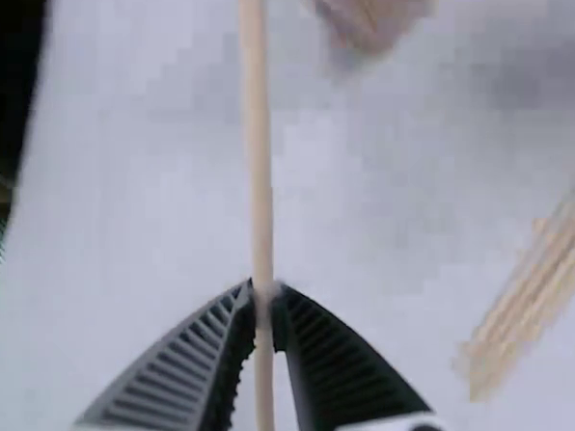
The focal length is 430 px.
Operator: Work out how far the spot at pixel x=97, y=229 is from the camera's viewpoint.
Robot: 378 mm
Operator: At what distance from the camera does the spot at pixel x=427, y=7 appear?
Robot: 255 mm
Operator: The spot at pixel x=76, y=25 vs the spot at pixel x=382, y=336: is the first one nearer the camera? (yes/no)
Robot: No
